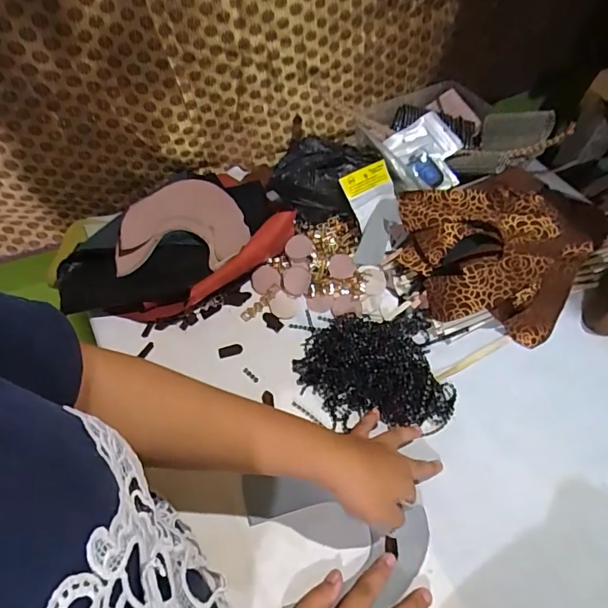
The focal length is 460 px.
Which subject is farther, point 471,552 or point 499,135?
point 499,135

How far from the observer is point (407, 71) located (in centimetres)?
70.3

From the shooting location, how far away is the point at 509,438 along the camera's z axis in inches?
19.76

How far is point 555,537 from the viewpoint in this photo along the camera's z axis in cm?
45.5

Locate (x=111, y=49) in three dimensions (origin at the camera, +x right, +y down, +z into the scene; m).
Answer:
(-0.228, -0.302, 0.509)

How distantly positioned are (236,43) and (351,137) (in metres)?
0.276

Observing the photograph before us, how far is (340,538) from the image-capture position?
439 mm

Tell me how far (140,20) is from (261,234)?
28.0cm

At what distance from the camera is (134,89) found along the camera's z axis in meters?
0.552

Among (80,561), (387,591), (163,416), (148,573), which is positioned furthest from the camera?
(387,591)

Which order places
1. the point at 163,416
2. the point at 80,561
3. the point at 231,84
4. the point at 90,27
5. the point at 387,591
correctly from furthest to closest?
1. the point at 231,84
2. the point at 90,27
3. the point at 387,591
4. the point at 163,416
5. the point at 80,561

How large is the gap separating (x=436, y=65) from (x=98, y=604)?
0.805 meters

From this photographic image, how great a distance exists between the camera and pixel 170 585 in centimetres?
24.3

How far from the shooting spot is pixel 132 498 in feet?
0.714

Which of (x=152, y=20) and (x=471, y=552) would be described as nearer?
(x=471, y=552)

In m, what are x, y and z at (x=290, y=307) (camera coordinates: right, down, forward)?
(-0.018, 0.003, 0.567)

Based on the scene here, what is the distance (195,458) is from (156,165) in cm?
46.2

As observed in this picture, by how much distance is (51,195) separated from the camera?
2.041 ft

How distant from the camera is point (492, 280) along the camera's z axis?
1.720 feet

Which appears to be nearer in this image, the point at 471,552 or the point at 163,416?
the point at 163,416

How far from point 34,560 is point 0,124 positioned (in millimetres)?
547

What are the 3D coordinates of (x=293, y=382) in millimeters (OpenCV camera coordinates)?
(-13, 86, 519)

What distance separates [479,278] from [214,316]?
306 mm
